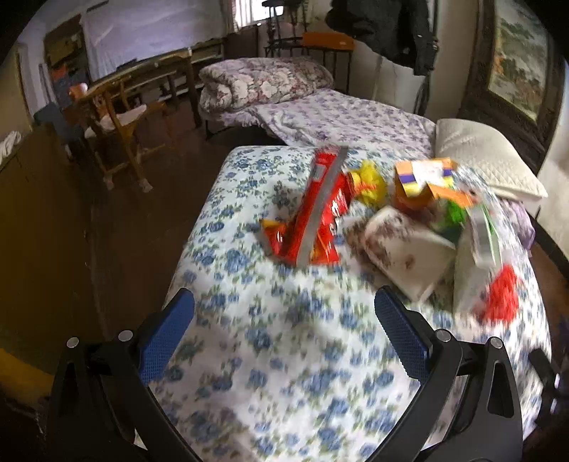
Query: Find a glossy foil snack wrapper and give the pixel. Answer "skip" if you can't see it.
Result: column 320, row 220
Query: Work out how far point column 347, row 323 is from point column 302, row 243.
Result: 7.5 cm
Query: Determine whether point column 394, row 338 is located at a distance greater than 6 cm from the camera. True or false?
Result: true
